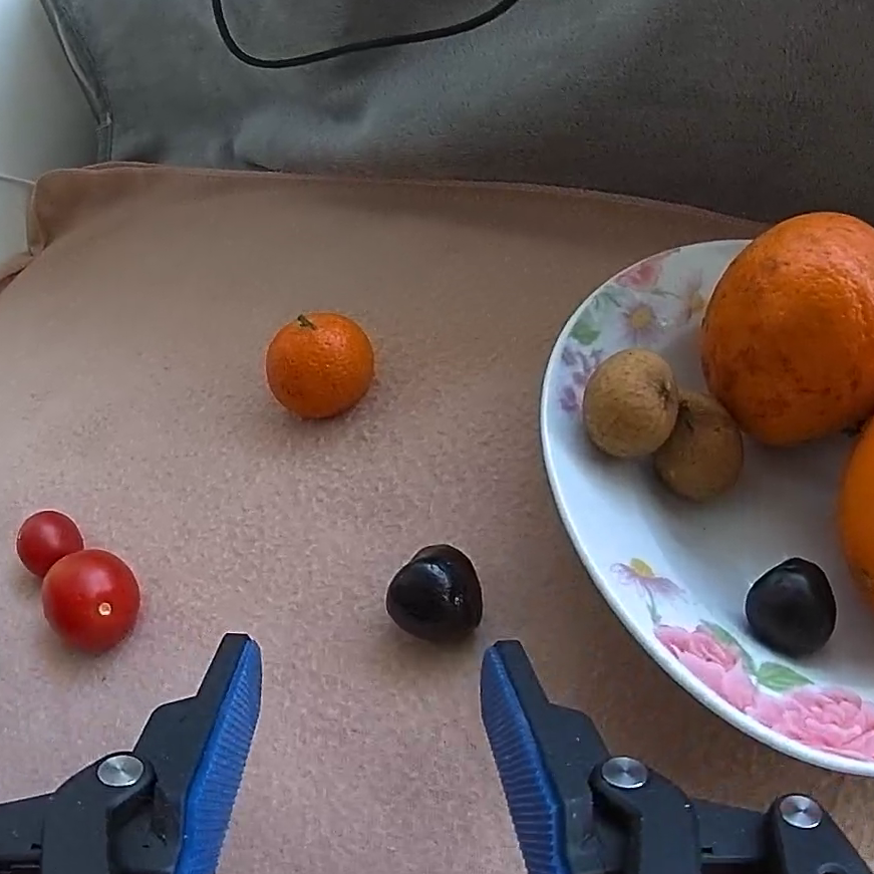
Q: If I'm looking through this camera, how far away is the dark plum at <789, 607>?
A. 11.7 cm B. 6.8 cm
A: A. 11.7 cm
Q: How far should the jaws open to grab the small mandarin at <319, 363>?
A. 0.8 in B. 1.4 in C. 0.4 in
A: B. 1.4 in
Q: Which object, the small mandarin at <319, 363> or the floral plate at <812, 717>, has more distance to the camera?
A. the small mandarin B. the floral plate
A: A. the small mandarin
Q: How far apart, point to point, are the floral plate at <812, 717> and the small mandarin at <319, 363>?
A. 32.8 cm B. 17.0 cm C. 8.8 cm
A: B. 17.0 cm
